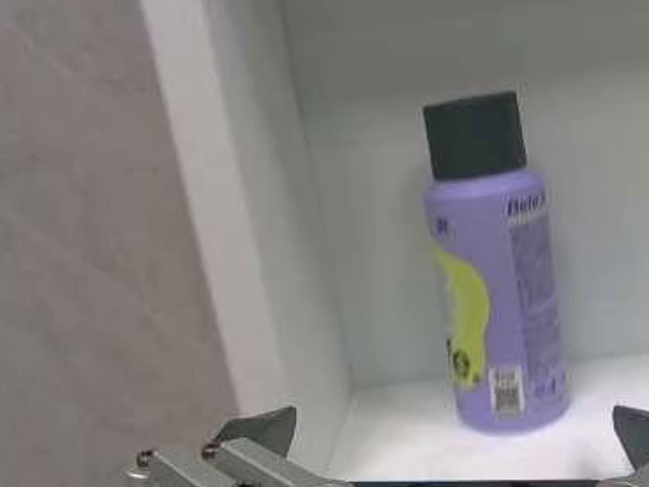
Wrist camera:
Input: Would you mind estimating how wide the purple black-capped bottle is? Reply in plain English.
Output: 4.1 cm or so.
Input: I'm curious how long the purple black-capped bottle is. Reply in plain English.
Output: My estimate is 12.2 cm.
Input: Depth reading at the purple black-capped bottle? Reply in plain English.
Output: It's roughly 24.4 cm from the lens.
